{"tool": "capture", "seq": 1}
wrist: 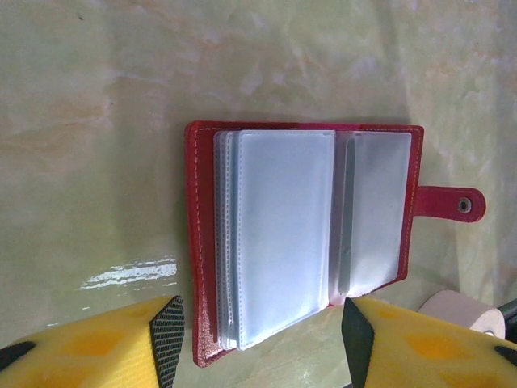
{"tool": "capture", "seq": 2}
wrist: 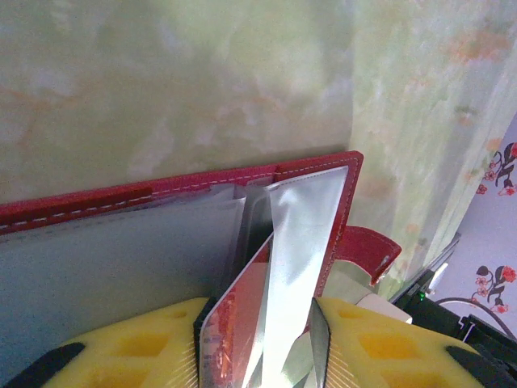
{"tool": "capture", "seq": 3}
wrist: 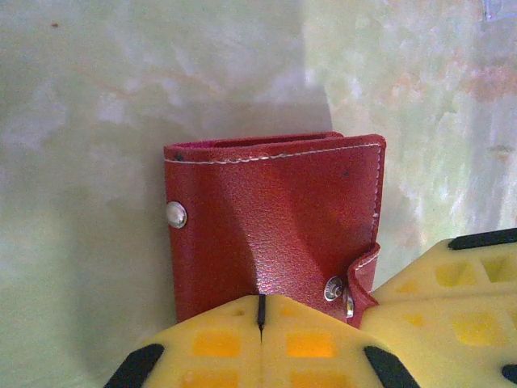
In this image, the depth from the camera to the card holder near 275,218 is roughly 8.9 centimetres.
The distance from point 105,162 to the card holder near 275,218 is 4.5 centimetres.
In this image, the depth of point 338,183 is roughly 10.2 centimetres.
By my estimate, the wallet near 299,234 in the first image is 14.7 centimetres from the camera.
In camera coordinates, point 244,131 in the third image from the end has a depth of 12.0 centimetres.
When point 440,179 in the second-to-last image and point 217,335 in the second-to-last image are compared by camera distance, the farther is point 440,179 in the second-to-last image.
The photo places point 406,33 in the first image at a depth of 18.9 centimetres.
